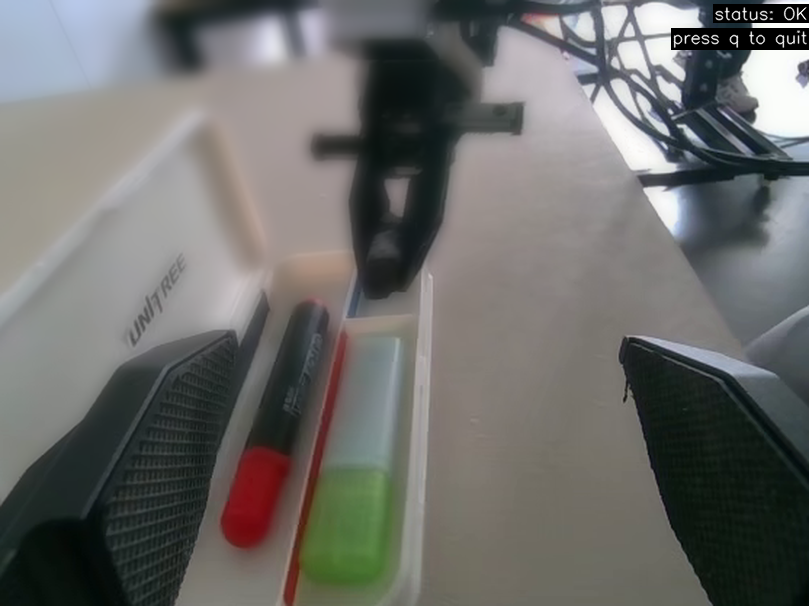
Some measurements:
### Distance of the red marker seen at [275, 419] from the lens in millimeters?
224 millimetres.

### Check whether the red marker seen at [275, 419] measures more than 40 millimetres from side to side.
Nope.

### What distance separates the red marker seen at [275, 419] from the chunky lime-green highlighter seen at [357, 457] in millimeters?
39 millimetres.

